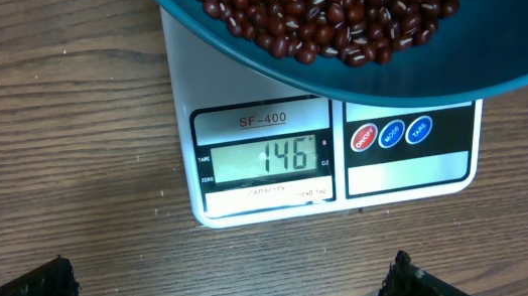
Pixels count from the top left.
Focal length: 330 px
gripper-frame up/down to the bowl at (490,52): Up by 59 mm
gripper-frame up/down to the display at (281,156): Up by 4 mm
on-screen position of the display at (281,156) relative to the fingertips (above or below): Above
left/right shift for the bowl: Right by 79 mm
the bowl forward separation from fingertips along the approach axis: 34 mm
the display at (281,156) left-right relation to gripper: Right
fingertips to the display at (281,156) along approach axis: 77 mm
